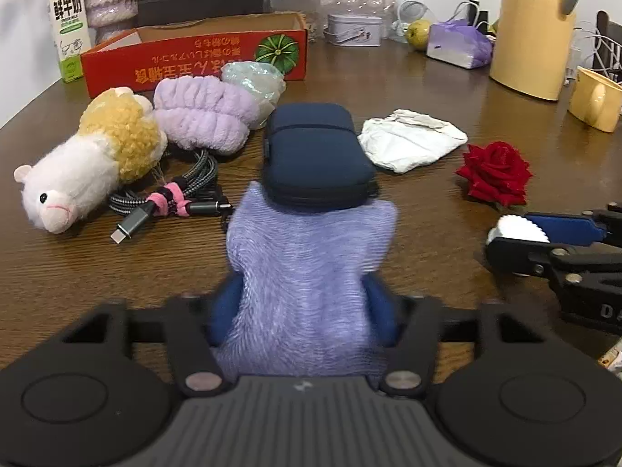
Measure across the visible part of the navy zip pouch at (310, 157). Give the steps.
Actual size ≈ 6.8 cm
Opposite edges: (264, 157), (367, 157)
Size in pixels = 367 - 264 = 103 px
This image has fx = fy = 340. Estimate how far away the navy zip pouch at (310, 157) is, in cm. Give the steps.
Depth = focal length × actual size / size in pixels = 340 × 6.8 / 103 = 22.4 cm
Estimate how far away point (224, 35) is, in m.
0.392
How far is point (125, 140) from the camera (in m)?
0.198
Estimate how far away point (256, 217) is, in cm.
19.0
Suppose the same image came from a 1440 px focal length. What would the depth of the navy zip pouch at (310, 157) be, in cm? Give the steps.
Depth = focal length × actual size / size in pixels = 1440 × 6.8 / 103 = 95.1 cm
